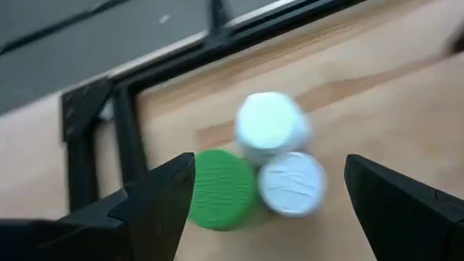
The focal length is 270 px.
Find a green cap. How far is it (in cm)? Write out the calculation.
Location: (231, 200)
Endpoints: (220, 230), (229, 153)
Apparent size = sqrt((229 - 220)^2 + (230 - 153)^2) = 78 px
True size: about 4.5 cm
Distance = focal length * true size / apparent size = 270 * 4.5 / 78 = 15.6 cm
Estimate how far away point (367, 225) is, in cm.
9.1
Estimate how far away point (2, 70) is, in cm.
144.2
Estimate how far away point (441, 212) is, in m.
0.06
